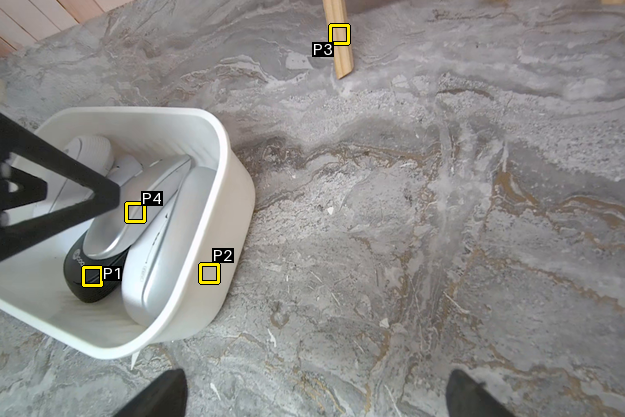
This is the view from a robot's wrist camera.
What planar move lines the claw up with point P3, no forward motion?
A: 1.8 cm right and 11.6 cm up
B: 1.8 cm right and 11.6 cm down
A
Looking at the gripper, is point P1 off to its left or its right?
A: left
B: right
A
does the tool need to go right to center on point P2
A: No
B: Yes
A
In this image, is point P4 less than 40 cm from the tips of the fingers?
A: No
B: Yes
B
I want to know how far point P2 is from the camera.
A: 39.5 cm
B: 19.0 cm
B
